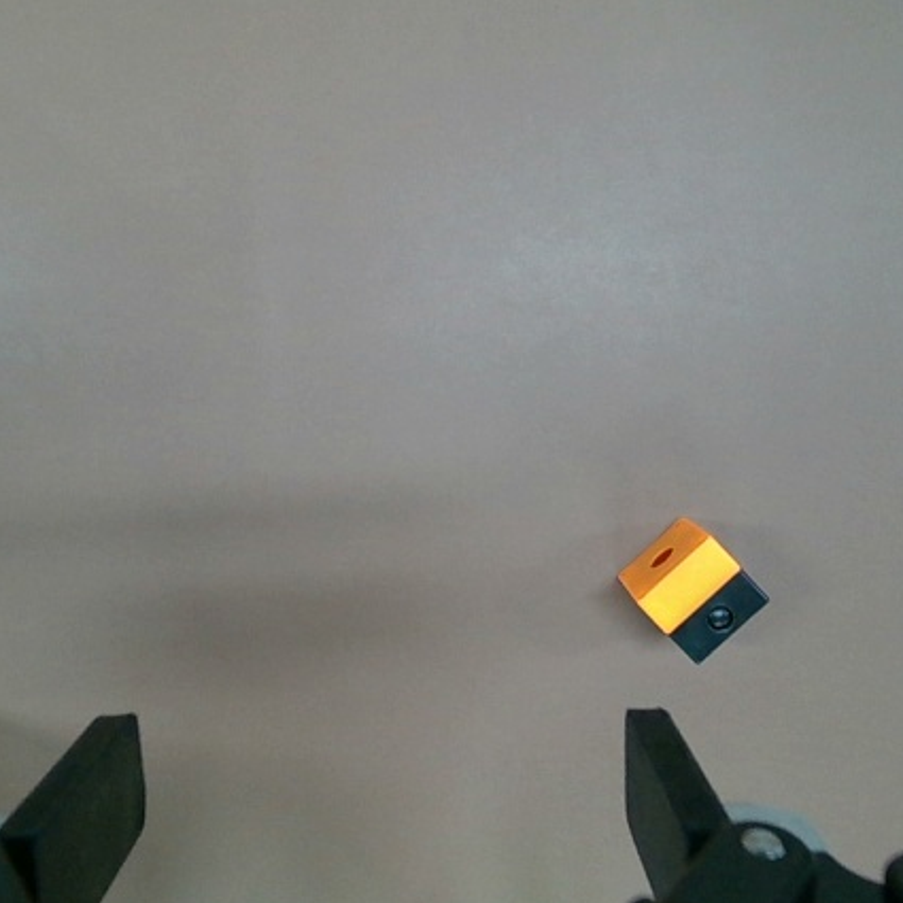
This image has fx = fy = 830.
(1) Confirm or deny: the block near 685,581 is wider than 4 centimetres. Answer yes or no.
Solution: yes
